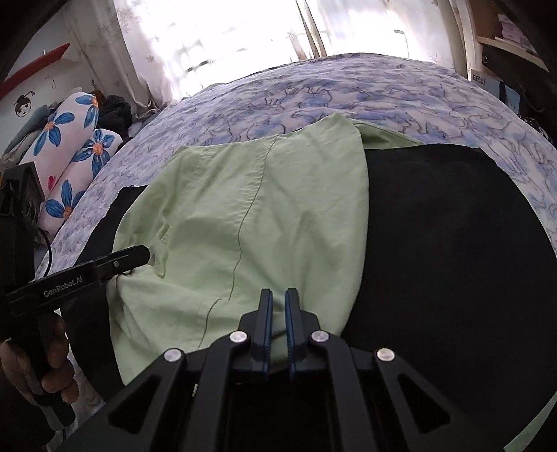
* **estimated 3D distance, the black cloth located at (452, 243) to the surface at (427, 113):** 11.4 inches
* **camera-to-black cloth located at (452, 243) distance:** 4.0 inches
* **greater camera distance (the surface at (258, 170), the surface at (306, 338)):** the surface at (258, 170)
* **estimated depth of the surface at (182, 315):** 4.5 inches
